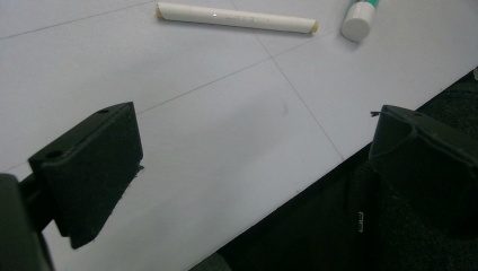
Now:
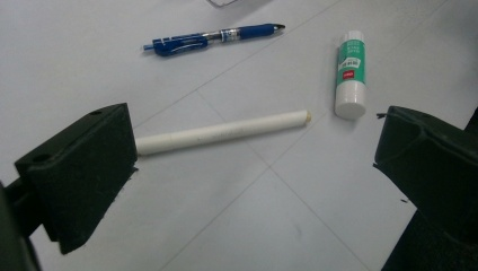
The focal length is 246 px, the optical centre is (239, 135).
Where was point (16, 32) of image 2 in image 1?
out of view
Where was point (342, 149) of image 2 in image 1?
[340, 62]
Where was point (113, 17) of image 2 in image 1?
out of view
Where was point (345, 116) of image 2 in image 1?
[350, 37]
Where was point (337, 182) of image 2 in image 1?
[329, 85]
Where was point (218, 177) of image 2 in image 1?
[224, 52]
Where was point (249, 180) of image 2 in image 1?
[251, 61]
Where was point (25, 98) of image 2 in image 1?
out of view
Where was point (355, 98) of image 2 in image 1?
[363, 16]
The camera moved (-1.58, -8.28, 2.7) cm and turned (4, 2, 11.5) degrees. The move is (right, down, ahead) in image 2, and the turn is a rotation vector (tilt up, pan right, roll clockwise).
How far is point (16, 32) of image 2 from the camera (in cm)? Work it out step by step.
Same point in image 1: out of view, so can't triangulate
Estimated depth ≈ 20.9 cm
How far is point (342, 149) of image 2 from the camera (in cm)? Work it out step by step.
Same point in image 1: (340, 62)
Lens distortion: small
Corrected for the turn = (340, 62) rotated by (-4, -2, -11.5) degrees = (314, 64)
Parallax in y = 64 − 149 = -85 px
Pixels from centre = 64 − 135 = -71 px
Depth = (focal length × move down − pixels from centre × move ahead) / parallax = (246 × (-8.28) − (-71) × 2.7) / (-85) = (-2036.88 − (-191.7)) / (-85) = -1845.18 / (-85) = 21.7 cm
